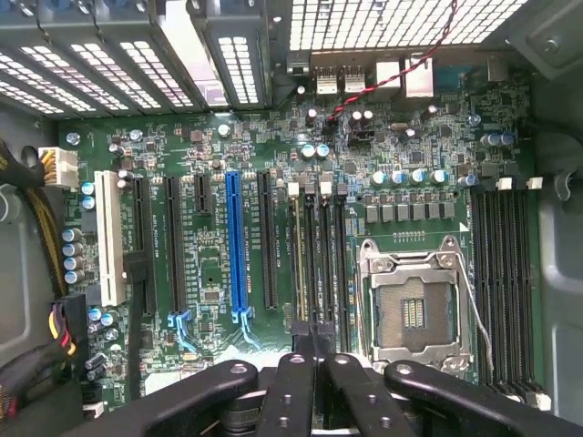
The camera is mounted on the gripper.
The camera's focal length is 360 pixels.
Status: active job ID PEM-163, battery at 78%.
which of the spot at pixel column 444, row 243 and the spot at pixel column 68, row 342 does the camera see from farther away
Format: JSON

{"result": "spot at pixel column 444, row 243"}

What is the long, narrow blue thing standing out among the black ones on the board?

It is an expansion card slot.

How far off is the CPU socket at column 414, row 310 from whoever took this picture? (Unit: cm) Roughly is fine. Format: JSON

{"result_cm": 24}

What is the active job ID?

The active job ID is PEM-163.

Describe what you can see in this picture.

A black gripper reaches over a green circuit board inside a computer case, with memory slots, expansion slots, a bare processor socket and some loose cables in view.

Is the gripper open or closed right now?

The gripper looks closed, with its fingers together.

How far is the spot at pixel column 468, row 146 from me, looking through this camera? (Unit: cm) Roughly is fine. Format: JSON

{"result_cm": 25}

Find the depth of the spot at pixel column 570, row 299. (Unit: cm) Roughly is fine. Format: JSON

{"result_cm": 23}

